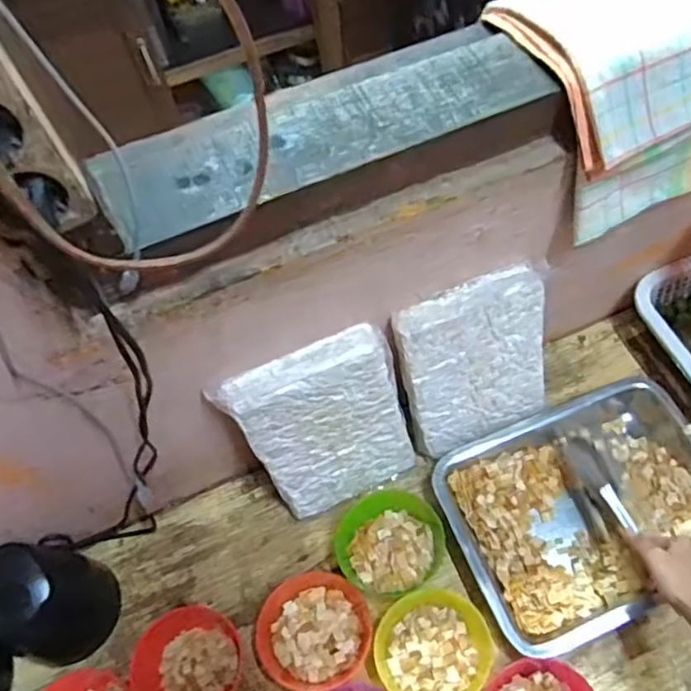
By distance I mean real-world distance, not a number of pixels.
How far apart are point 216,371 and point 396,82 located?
29.0 centimetres

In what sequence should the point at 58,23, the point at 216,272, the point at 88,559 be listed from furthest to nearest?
the point at 58,23 → the point at 88,559 → the point at 216,272

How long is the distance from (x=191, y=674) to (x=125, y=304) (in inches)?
15.02

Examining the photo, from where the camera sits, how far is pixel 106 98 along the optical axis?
150.5cm

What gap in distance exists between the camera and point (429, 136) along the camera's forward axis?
0.519 m

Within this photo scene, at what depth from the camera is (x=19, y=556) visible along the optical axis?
25.11 inches

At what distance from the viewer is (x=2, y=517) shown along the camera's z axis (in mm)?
685

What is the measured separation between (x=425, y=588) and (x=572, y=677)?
0.171 meters

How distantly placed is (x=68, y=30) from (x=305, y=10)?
0.560 metres

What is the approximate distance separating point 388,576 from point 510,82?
0.489m

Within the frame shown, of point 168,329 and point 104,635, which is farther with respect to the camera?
point 104,635

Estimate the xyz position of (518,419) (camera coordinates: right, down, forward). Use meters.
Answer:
(0.209, 0.091, 0.756)

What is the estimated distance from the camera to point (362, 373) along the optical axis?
2.084ft

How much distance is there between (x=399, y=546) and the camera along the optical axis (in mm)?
685

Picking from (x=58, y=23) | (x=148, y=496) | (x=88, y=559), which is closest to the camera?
(x=148, y=496)

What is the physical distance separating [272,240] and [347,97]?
128 mm

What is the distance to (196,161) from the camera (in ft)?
1.728

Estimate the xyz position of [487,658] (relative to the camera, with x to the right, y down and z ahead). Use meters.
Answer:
(0.145, 0.321, 0.614)

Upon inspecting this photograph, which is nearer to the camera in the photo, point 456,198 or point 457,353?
point 456,198

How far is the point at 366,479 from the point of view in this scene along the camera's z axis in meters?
0.735

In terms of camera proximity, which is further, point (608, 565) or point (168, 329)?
point (608, 565)

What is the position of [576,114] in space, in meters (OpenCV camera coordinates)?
(0.186, -0.183, 0.525)

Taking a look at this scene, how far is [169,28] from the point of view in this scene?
64.54 inches
